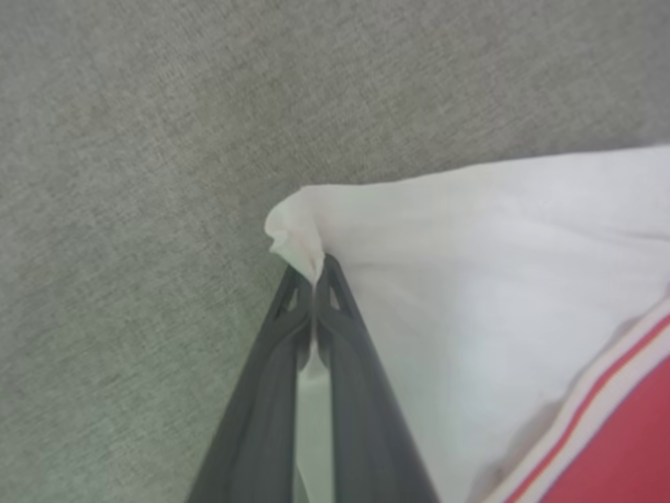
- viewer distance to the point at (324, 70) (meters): 0.098
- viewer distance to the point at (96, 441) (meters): 0.107
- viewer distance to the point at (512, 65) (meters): 0.100
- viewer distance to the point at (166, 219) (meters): 0.101
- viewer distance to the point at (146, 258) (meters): 0.101
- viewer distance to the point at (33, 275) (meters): 0.101
